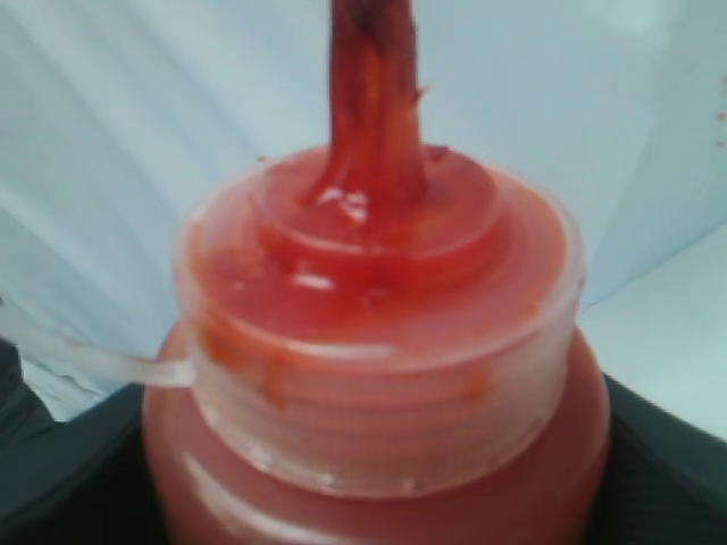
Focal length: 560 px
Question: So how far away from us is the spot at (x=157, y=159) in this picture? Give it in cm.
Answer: 64.8 cm

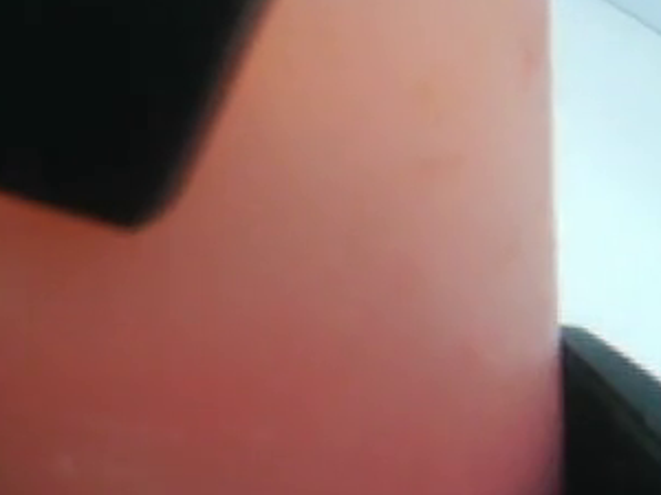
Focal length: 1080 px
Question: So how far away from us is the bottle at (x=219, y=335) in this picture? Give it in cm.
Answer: 7.8 cm

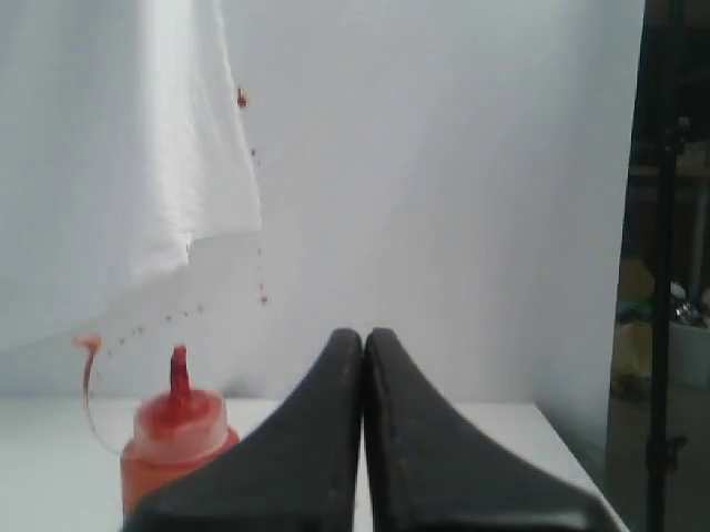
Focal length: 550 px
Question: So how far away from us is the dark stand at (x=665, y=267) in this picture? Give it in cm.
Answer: 70.9 cm

